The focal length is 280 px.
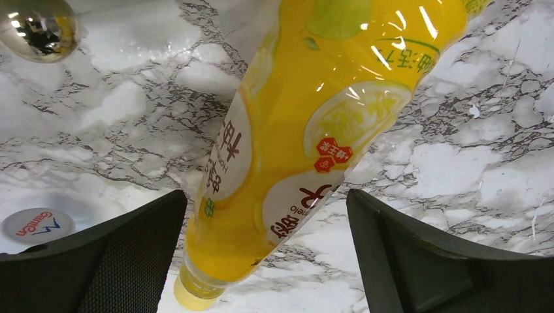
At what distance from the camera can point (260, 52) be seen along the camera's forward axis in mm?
107

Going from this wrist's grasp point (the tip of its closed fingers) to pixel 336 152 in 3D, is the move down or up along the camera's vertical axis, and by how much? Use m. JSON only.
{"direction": "up", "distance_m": 0.021}

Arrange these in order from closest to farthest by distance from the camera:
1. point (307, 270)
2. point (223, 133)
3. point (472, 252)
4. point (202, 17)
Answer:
point (472, 252)
point (223, 133)
point (202, 17)
point (307, 270)

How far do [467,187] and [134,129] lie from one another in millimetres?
224

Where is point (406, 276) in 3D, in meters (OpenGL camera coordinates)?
(0.037, -0.034, -0.083)

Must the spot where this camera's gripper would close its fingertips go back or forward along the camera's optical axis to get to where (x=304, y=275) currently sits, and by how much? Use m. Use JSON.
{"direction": "forward", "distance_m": 0.069}

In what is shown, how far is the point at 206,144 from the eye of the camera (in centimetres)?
17.0

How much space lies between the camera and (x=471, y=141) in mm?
185

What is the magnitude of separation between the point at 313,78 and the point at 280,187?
42 mm

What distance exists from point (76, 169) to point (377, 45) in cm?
17.8

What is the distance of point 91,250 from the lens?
7.5 centimetres

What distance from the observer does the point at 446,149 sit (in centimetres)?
18.6

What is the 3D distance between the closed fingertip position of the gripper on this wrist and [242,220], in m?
0.033

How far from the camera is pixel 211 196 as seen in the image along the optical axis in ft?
0.401

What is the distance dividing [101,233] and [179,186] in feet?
0.304

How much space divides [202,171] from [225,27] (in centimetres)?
8.4

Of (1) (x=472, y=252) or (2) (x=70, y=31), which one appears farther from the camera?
(2) (x=70, y=31)

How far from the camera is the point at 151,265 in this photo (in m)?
0.109

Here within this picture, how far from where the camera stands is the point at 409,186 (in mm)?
195

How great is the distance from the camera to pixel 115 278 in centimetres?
8.5

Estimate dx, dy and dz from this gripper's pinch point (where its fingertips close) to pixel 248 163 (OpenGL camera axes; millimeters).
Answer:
(-5, 17, 40)

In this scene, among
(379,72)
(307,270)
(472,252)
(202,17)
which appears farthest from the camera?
(307,270)

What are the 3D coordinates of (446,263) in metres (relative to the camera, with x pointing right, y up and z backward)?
(0.038, -0.023, -0.063)

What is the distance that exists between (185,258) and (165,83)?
9.4 centimetres

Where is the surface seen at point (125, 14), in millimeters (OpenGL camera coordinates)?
(-77, 73, -140)

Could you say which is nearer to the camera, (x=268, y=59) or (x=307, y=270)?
(x=268, y=59)

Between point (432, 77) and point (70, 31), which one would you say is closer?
point (70, 31)
